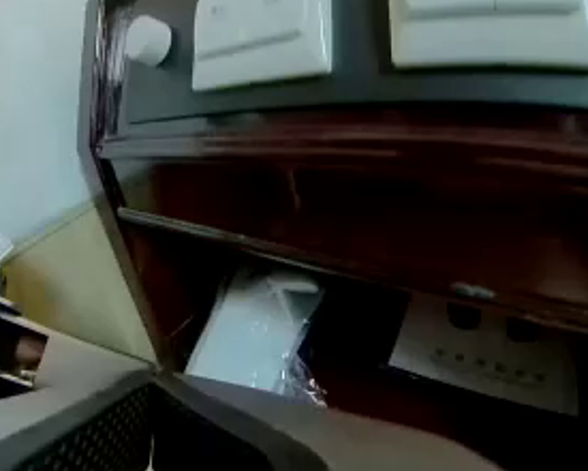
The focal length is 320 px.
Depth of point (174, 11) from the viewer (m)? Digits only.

0.188

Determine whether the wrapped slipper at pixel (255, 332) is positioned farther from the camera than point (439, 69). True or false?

true

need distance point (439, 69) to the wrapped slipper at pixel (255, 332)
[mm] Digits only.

260

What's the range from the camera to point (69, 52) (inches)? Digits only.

9.5

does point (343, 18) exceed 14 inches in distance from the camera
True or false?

false

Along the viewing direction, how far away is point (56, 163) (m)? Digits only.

0.255

